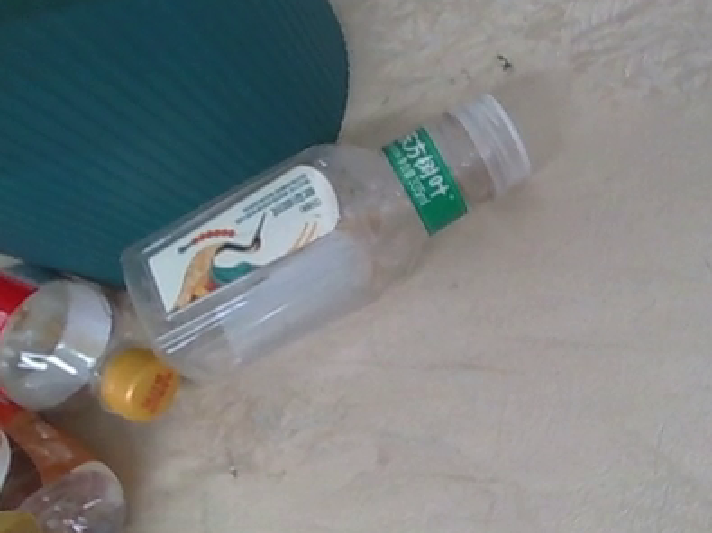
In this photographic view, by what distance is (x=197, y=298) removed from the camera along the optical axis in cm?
26.8

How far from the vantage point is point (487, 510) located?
10.43 inches

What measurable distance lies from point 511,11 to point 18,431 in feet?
0.945

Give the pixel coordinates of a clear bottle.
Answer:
(316, 234)

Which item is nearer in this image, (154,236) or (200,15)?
(200,15)

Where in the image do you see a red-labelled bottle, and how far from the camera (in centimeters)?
(18,334), 30.7 centimeters

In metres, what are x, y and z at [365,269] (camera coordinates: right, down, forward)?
(0.004, 0.001, 0.273)

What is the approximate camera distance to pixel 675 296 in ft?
0.865

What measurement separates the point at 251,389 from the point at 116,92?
0.146m

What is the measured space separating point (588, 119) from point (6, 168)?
8.78 inches

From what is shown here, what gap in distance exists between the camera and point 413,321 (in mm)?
301

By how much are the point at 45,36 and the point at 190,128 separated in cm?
6.7

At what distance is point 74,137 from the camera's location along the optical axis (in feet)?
0.765

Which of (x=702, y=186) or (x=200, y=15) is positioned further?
(x=702, y=186)

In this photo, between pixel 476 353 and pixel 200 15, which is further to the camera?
pixel 476 353

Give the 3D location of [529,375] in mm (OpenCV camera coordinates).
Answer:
(68, 43, 275)

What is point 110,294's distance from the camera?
1.140 ft

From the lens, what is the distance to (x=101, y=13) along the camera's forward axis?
8.22 inches

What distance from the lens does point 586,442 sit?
0.259 meters
